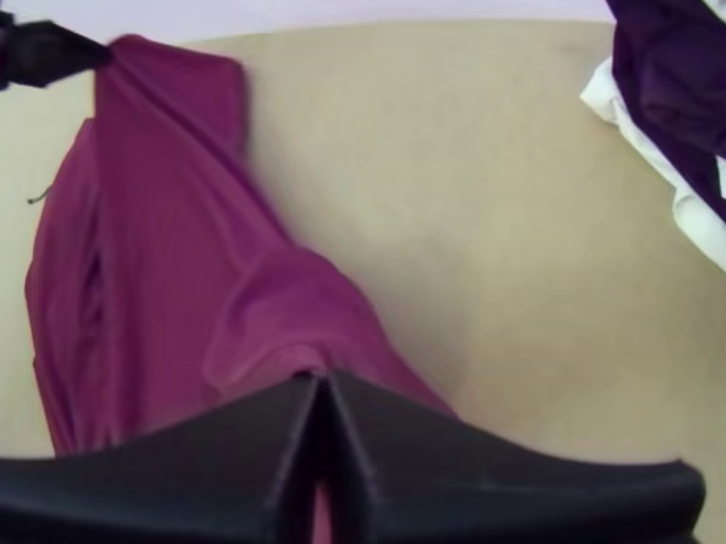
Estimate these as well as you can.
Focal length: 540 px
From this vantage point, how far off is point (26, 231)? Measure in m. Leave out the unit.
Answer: 0.465
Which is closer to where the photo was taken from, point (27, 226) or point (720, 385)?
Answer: point (720, 385)
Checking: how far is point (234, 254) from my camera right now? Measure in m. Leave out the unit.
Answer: 0.360
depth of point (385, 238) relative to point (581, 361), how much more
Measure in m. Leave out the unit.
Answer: 0.060
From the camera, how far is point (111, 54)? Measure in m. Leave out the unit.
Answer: 0.352
